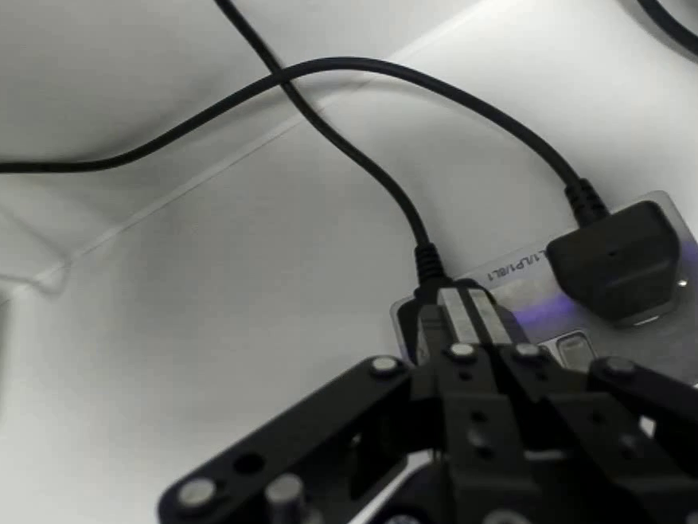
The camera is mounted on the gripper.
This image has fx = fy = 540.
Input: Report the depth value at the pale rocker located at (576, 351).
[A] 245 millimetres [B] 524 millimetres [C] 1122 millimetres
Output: [A] 245 millimetres
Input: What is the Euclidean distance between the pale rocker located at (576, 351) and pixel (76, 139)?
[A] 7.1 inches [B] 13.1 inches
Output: [B] 13.1 inches
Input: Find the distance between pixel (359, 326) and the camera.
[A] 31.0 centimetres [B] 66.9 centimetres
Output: [A] 31.0 centimetres
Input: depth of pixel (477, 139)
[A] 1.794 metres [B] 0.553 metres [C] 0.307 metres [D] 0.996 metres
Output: [C] 0.307 metres
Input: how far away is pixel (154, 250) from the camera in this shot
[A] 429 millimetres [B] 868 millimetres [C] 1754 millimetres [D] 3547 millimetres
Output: [A] 429 millimetres
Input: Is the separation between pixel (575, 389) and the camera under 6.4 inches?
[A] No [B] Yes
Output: [B] Yes
